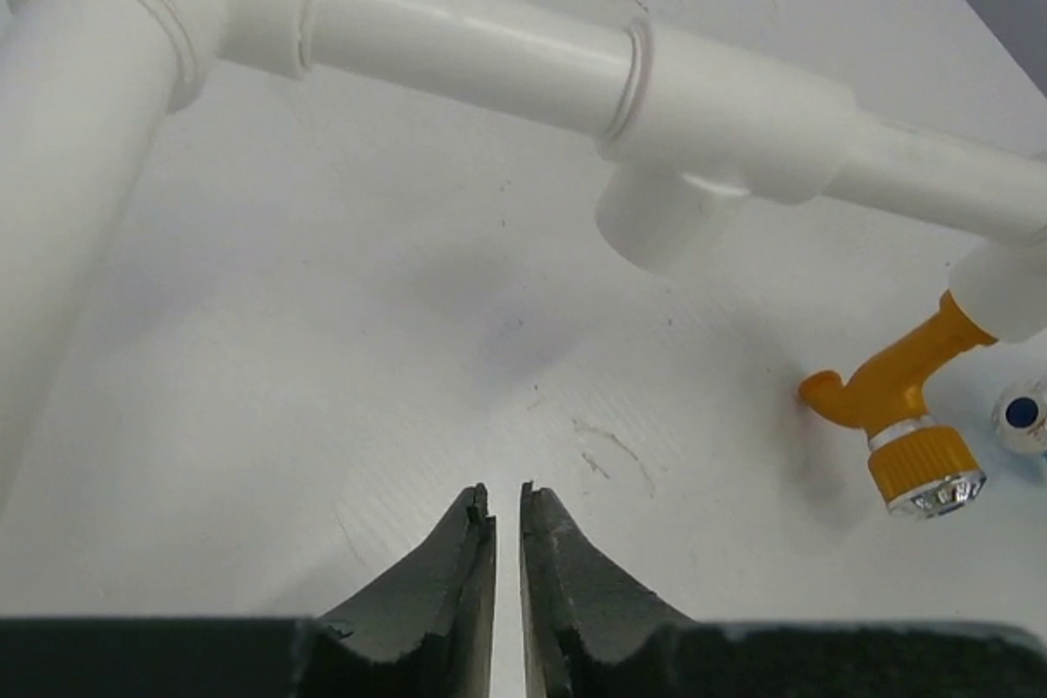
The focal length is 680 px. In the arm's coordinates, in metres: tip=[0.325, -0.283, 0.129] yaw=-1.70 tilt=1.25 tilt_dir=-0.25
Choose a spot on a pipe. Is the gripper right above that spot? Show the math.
Pipe: pixel (66, 107)
Going straight down, the gripper lands at: (406, 567)
Gap right in the picture ≈ -0.087 m
Gap up in the picture ≈ 0.050 m
Picture right, in the arm's axes = (cos(yaw), sin(yaw)) = (cos(-1.70), sin(-1.70)) = (-0.129, -0.992)
Picture up, in the arm's axes = (-sin(yaw), cos(yaw)) = (0.992, -0.129)
Move = gap right × picture right + gap up × picture up = -0.087 × (-0.129, -0.992) + 0.050 × (0.992, -0.129) = (0.061, 0.080) m
Goal = tip + move = (0.325, -0.283) + (0.061, 0.080) = (0.386, -0.203) m
Length of the move = √(0.061² + 0.080²) = 0.101 m
Lined up (within 0.02 m)? 0.101 ≥ 0.02, so no
